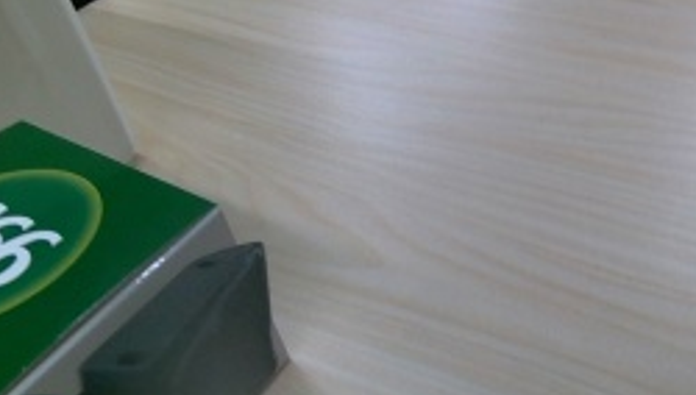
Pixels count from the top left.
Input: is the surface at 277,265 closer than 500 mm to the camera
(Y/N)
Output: Y
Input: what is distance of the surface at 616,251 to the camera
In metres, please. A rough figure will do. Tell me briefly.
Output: Seen from the camera, the surface at 616,251 lies at a depth of 0.23 m.
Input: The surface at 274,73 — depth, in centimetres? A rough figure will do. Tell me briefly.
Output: Looking through the camera, the surface at 274,73 is about 36 cm away.
